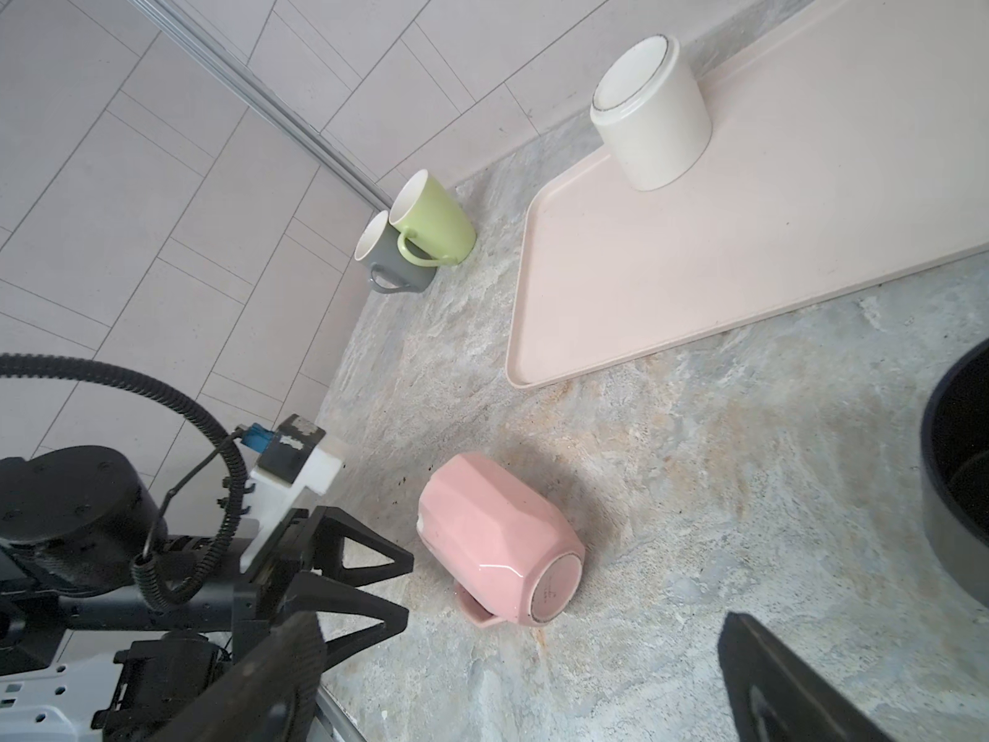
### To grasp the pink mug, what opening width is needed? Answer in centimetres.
8.2 cm

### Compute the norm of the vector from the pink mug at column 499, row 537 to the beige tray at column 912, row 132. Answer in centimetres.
35.6 cm

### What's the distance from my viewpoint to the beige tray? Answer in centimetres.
26.3 cm

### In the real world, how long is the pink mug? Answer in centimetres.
12.9 cm

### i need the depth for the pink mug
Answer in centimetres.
27.2 cm

